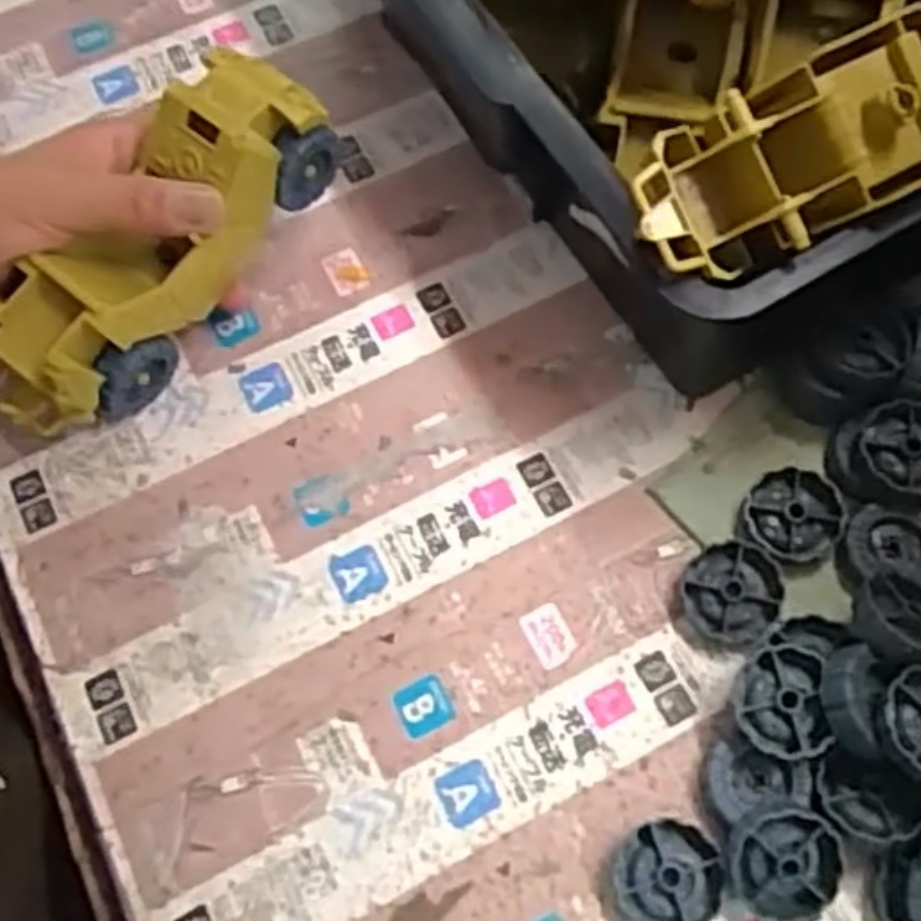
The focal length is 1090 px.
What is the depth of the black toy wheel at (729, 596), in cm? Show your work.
Opposite edges: (674, 595), (784, 595)
Actual size ~ 4.3 cm
Size in pixels = 784 - 674 = 110 px
Depth = focal length * actual size / size in pixels = 1090 * 4.3 / 110 = 42.6 cm
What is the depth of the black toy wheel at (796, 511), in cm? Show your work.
Opposite edges: (736, 516), (844, 516)
Actual size ~ 4.3 cm
Size in pixels = 844 - 736 = 108 px
Depth = focal length * actual size / size in pixels = 1090 * 4.3 / 108 = 43.4 cm
